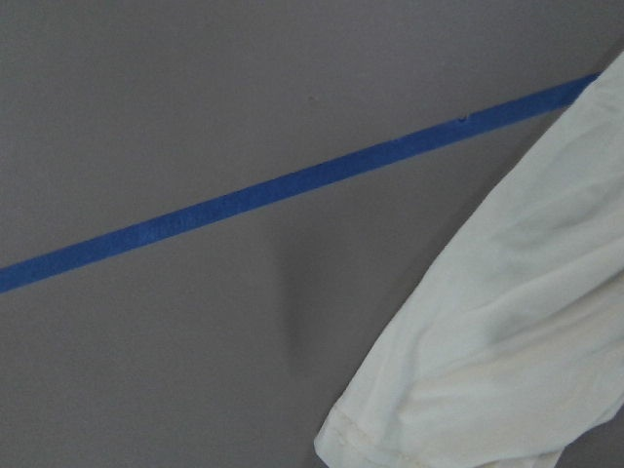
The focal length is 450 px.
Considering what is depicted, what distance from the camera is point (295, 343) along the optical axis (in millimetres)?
195

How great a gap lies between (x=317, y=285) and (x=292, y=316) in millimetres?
17

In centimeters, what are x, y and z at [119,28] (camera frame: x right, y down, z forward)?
(-8.5, -9.1, 19.8)

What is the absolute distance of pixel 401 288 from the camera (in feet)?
0.65

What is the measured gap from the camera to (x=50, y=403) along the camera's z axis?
19.0 centimetres

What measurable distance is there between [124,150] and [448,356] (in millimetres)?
164

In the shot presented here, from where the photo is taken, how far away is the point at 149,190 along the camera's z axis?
0.641ft

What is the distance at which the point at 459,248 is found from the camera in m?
0.20

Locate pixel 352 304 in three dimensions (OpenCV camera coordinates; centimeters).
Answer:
(1.7, 3.0, 19.7)

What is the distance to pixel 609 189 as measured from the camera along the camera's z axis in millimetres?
199

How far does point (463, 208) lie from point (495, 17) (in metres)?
0.09

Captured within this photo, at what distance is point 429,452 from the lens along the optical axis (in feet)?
0.62

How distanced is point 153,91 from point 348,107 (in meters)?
0.09

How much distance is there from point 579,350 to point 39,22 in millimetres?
274

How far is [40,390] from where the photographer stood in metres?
0.19

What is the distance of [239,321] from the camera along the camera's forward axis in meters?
0.19

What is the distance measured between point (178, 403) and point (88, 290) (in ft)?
0.20

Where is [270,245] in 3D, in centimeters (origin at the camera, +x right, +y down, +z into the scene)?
(-1.8, 0.4, 19.6)
